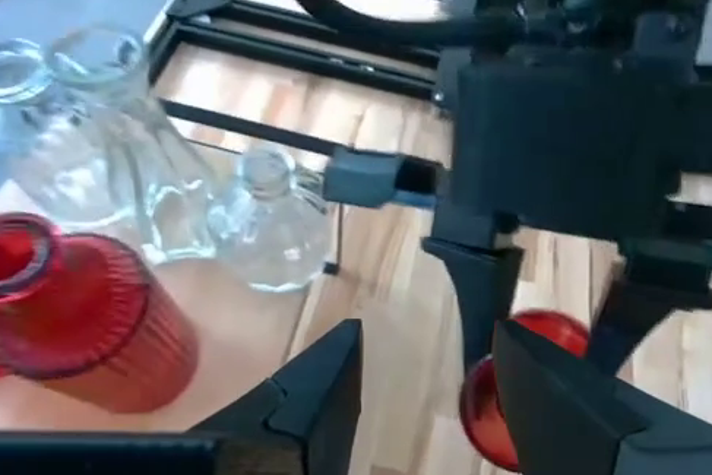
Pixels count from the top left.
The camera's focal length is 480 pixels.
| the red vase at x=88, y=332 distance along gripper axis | 5 centimetres |
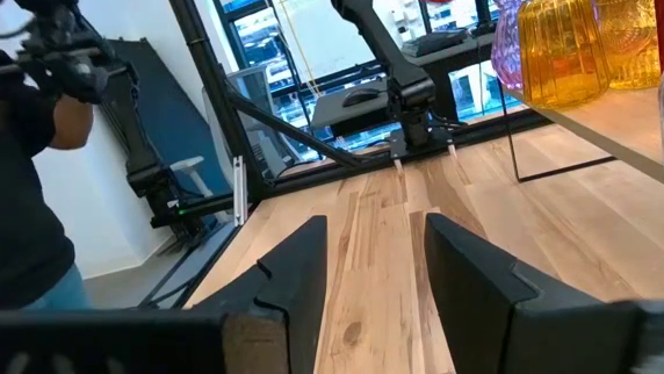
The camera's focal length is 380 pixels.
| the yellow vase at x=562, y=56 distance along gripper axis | 22 centimetres |
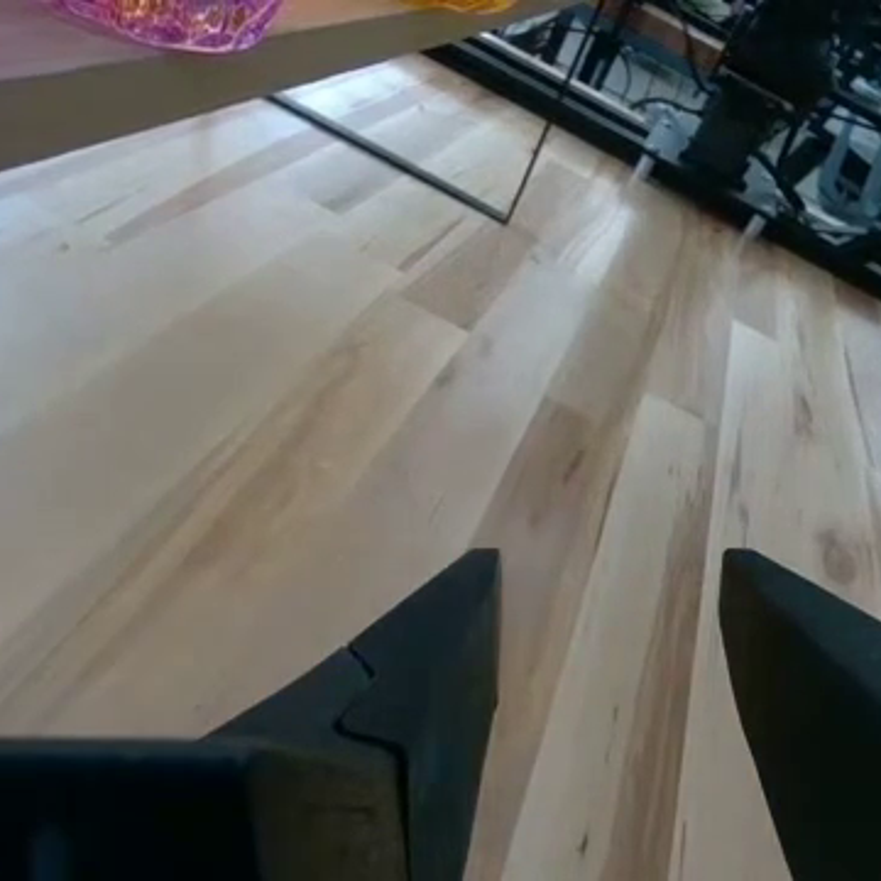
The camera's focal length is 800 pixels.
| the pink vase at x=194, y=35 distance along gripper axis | 3 centimetres |
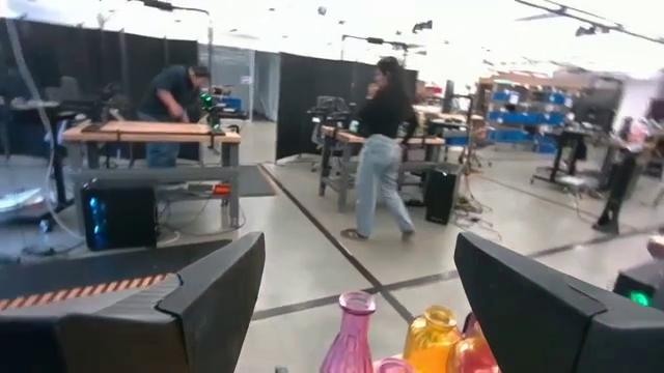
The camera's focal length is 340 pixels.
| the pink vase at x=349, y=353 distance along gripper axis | 13 centimetres |
